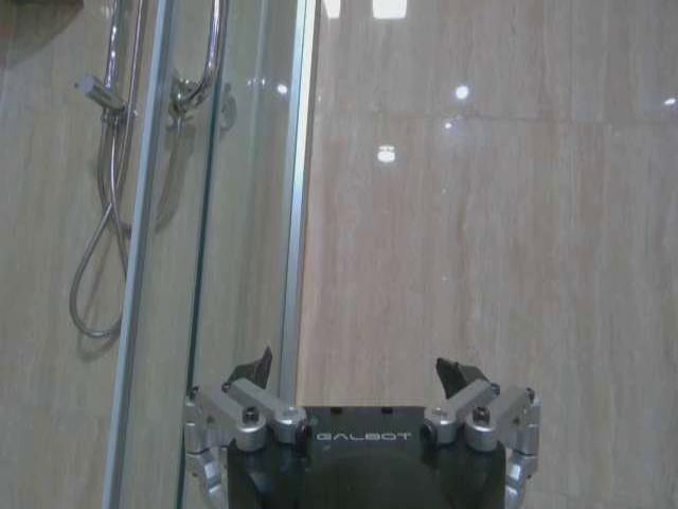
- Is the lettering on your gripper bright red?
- No, the lettering on my gripper is pale grey or white, not bright red.
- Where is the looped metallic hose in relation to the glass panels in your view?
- The looped hose hangs to the left of the metal-framed glass panels.
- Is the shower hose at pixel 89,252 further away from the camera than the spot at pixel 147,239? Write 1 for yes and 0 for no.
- 1
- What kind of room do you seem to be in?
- I seem to be in a bathroom.
